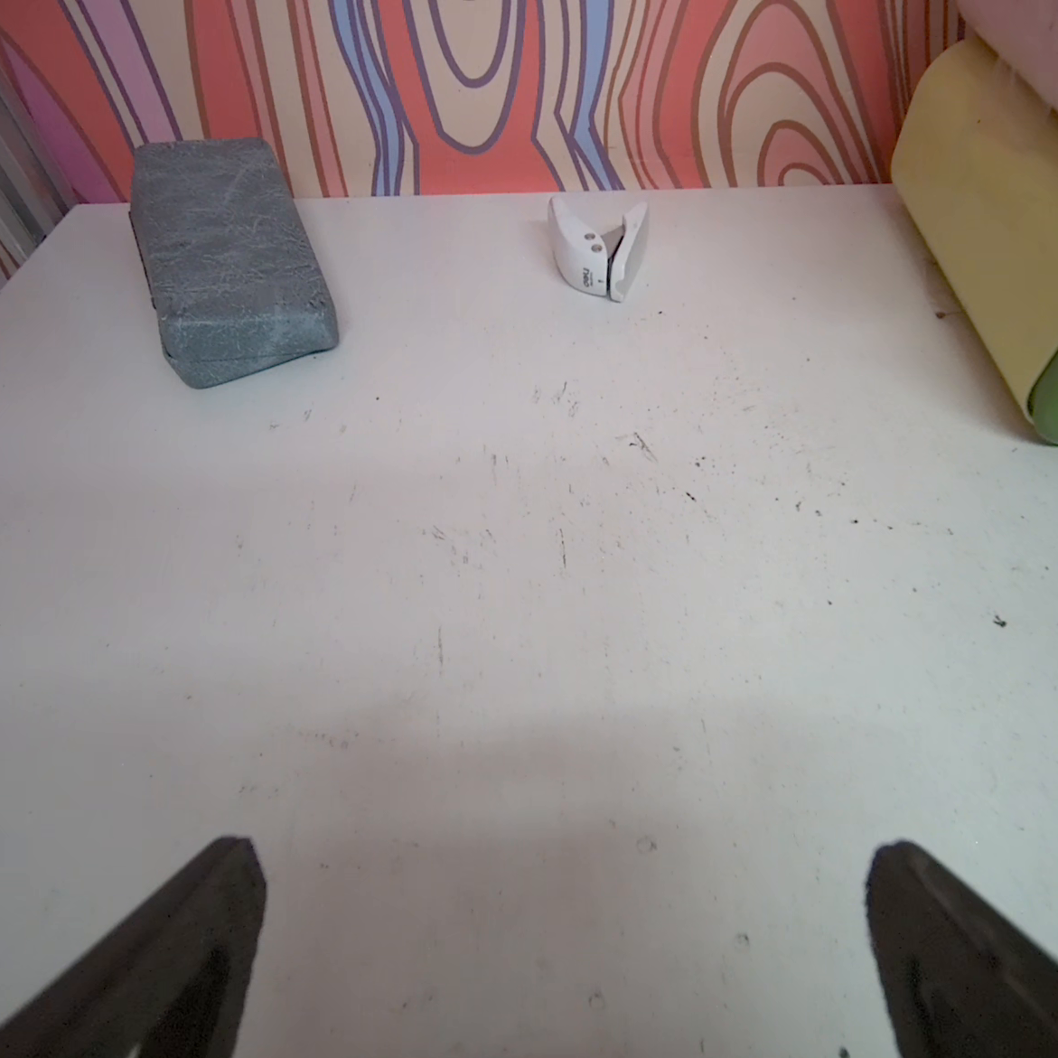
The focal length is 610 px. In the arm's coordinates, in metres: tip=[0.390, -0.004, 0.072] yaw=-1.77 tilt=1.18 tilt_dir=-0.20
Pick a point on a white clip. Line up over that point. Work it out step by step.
White clip: pixel (596, 246)
Spot straight below the gripper: (577, 947)
Offset right in the image ~ 0.008 m
Offset up in the image ~ 0.262 m
Image right, in the arm's axes = (cos(yaw), sin(yaw)) = (cos(-1.77), sin(-1.77)) = (-0.198, -0.980)
Image up, in the arm's axes = (-sin(yaw), cos(yaw)) = (0.980, -0.198)
Move = offset right * image right + offset up * image up = 0.008 * (-0.198, -0.980) + 0.262 * (0.980, -0.198) = (0.255, -0.060) m
Goal = tip + move = (0.390, -0.004) + (0.255, -0.060) = (0.645, -0.064) m
Distance to move = sqrt(0.255**2 + (-0.060)**2) = 0.262 m
Lined up to begin with (within 0.02 m)? 0.262 >= 0.02, so no
